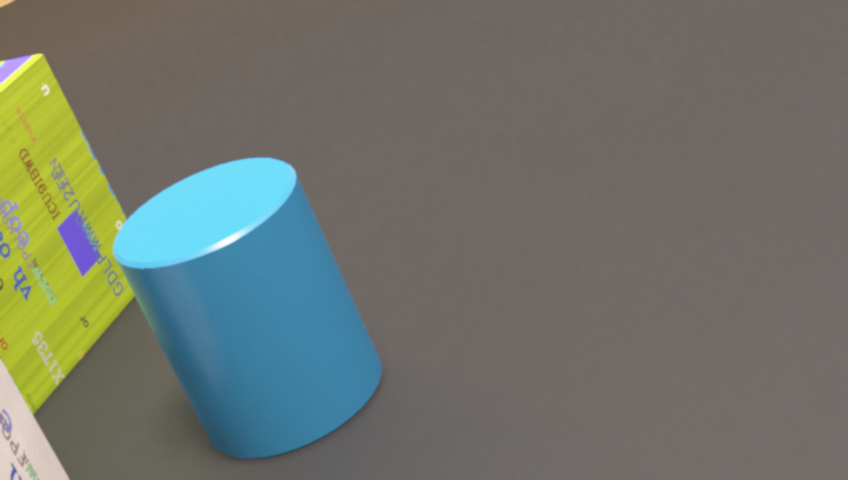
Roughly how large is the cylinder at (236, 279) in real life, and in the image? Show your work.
True size ≈ 8.9 cm
Edge pixels: (186, 178), (317, 440)
Size in pixels = √((317 - 186)² + (440 - 178)²) = 293 px
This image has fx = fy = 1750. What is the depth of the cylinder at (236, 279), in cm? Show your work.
Depth = focal length · true size / size in pixels = 1750 · 8.9 / 293 = 53.2 cm
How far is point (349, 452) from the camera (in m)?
0.50
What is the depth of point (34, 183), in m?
0.60
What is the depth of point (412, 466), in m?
0.48
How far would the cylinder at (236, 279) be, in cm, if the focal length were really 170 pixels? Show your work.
Depth = focal length · true size / size in pixels = 170 · 8.9 / 293 = 5.2 cm
